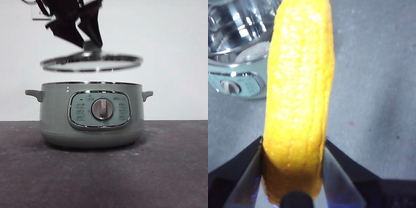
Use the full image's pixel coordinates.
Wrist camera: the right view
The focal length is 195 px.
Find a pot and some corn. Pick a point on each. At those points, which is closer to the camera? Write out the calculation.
Pot: at (232, 65), depth ~ 34.9 cm
Corn: at (299, 99), depth ~ 9.7 cm
Compare the depths: 9.7 < 34.9
Closer to the camera: corn
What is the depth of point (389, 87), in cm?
43.6
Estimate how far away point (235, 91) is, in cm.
39.1
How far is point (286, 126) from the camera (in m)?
0.098
